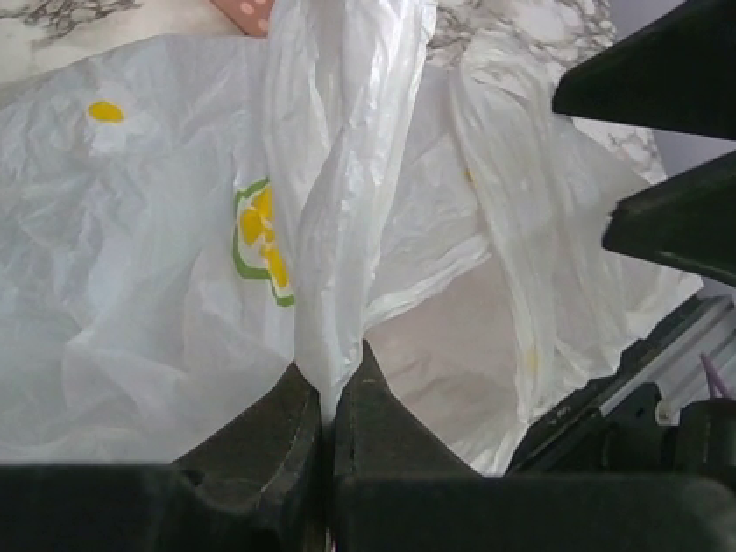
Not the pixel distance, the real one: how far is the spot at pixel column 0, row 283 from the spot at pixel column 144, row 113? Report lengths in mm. Roughly 77 millimetres in a straight line.
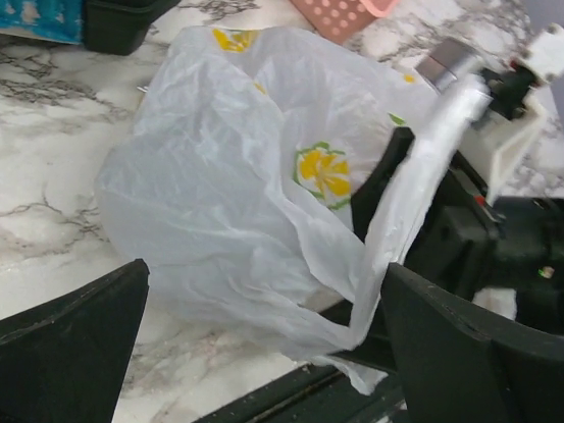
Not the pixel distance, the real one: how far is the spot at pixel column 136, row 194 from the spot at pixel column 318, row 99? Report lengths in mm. Roughly 149 millimetres in a straight line.
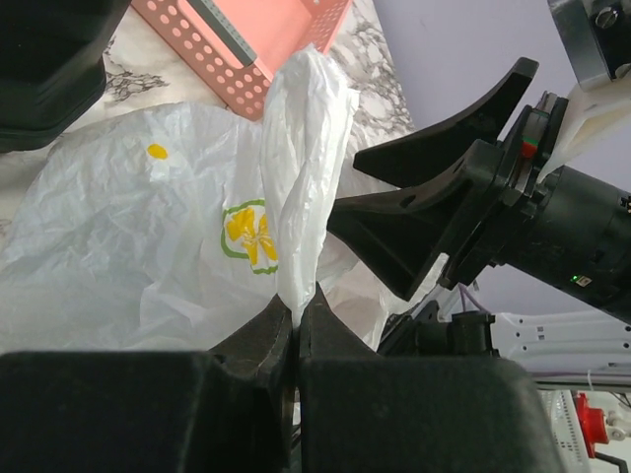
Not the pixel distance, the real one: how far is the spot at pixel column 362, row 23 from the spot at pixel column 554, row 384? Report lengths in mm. Roughly 830 millimetres in a straight line.
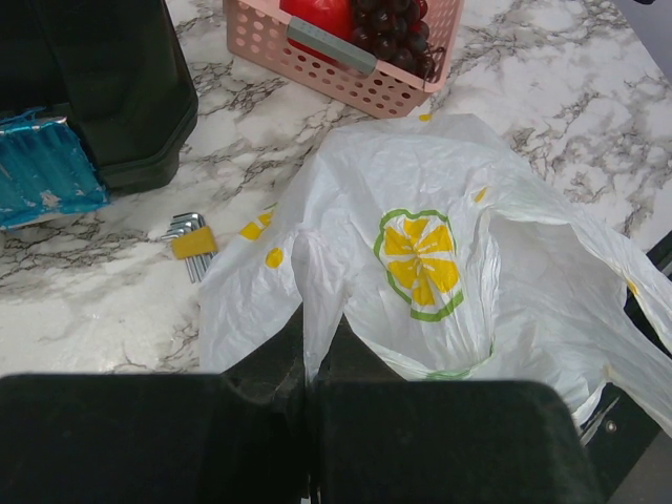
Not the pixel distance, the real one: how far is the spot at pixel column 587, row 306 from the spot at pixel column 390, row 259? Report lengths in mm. Roughly 165 millimetres in a straight line.
